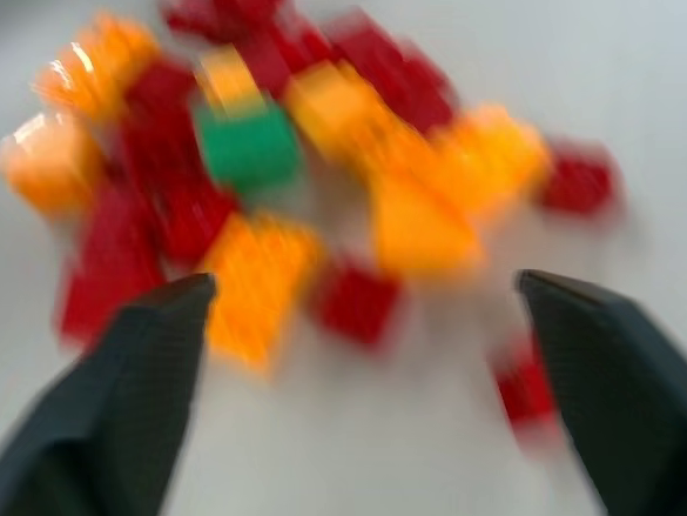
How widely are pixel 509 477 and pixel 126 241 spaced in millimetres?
158

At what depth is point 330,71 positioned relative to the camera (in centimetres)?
21.2

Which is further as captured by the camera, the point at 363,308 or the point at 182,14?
the point at 182,14

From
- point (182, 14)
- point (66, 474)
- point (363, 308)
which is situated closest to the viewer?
point (66, 474)

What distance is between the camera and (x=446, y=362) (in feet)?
0.544

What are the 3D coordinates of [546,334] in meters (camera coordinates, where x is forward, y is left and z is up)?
(0.091, -0.040, -0.015)

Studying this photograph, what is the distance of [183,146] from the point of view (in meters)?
0.200

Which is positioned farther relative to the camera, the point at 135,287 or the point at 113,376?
the point at 135,287

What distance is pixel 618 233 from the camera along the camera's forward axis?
18.4cm

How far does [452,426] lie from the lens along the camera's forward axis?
0.157m

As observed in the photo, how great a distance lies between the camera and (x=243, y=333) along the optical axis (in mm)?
155

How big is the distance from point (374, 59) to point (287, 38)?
1.80 inches

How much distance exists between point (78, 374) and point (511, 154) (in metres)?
0.157

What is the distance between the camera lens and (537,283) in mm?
93

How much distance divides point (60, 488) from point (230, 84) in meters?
0.180

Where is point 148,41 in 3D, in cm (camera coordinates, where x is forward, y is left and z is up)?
(23.1, 9.9, 10.9)

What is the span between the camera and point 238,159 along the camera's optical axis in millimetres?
185

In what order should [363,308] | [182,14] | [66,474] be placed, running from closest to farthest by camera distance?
[66,474]
[363,308]
[182,14]

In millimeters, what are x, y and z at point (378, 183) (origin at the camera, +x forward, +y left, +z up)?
(175, -13, 28)

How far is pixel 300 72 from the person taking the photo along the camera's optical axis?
0.212m

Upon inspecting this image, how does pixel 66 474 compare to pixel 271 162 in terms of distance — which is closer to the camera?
pixel 66 474

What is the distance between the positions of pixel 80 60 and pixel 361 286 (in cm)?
17.7

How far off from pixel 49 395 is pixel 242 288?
98 mm
